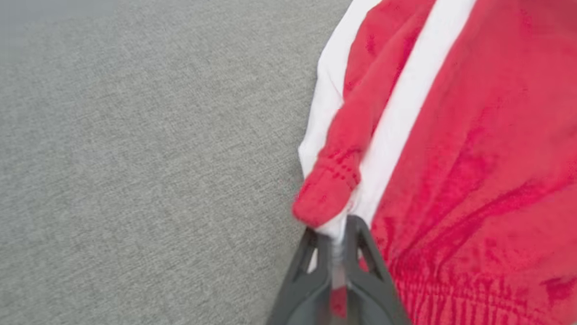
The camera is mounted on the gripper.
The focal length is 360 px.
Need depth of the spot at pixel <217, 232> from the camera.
14.8 centimetres
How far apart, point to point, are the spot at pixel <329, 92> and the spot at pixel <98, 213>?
11.8 centimetres
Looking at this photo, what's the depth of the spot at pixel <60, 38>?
24.2 centimetres
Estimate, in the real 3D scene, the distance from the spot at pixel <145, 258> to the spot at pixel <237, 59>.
12.6 centimetres
